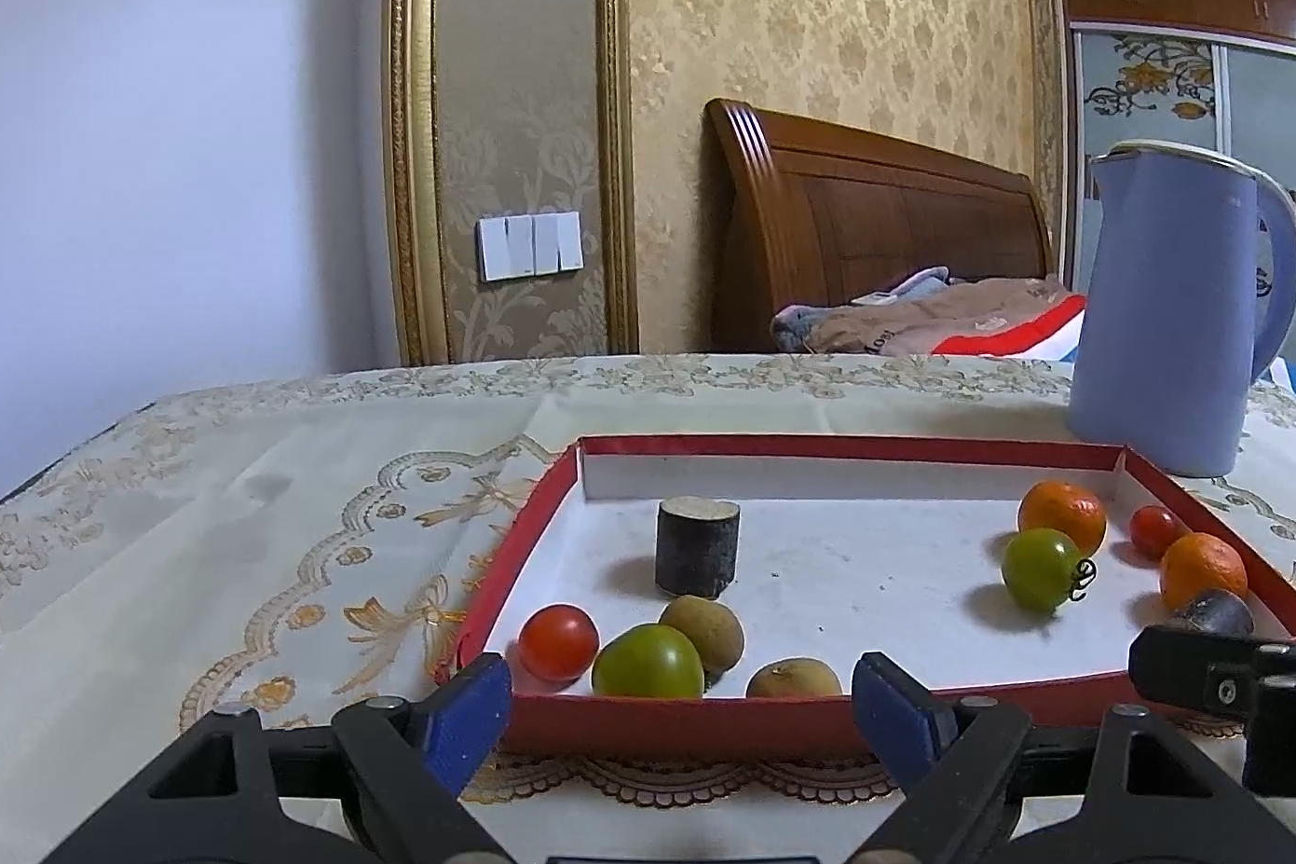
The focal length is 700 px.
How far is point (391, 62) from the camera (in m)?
0.71
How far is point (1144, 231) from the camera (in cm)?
37.5
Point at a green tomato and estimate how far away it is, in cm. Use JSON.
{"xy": [646, 662], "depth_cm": 20.1}
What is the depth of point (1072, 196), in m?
2.79
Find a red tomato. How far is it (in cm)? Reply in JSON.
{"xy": [559, 642], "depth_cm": 22.4}
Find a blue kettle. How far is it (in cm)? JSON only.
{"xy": [1176, 314], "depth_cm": 37.5}
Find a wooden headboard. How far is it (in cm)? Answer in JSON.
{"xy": [867, 223], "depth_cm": 144.2}
